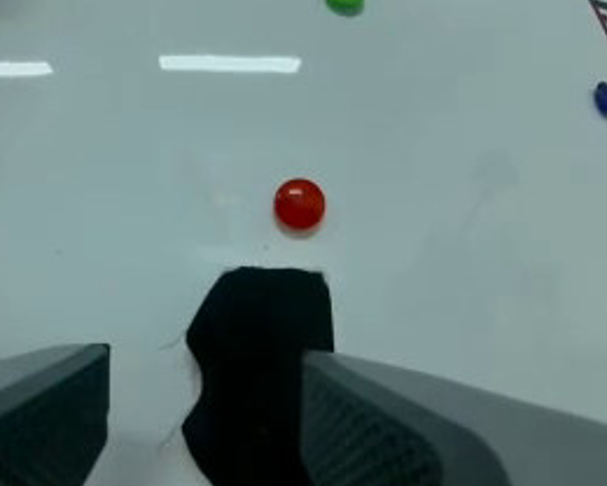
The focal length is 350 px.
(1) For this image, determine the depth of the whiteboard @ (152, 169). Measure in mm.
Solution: 195 millimeters
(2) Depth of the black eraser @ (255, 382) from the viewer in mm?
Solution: 194 millimeters
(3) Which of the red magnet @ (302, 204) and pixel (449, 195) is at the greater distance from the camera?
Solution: pixel (449, 195)
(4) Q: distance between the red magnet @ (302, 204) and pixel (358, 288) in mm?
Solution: 60 millimeters
